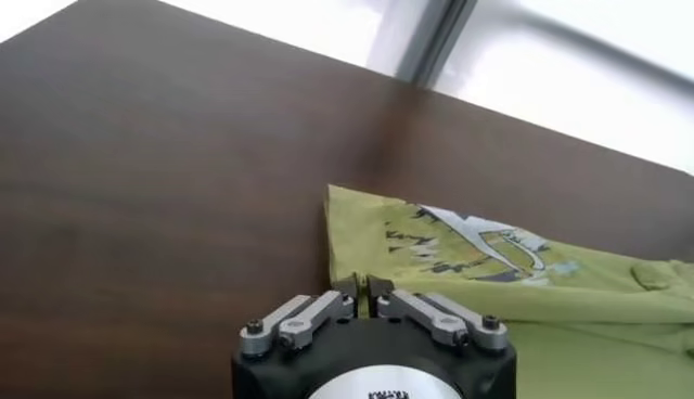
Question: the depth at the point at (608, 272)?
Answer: 37.5 cm

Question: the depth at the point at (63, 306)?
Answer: 20.9 cm

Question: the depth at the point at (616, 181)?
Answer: 60.6 cm

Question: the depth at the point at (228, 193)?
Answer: 31.0 cm

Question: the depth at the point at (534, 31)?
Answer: 73.5 cm

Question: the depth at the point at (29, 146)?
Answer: 27.7 cm

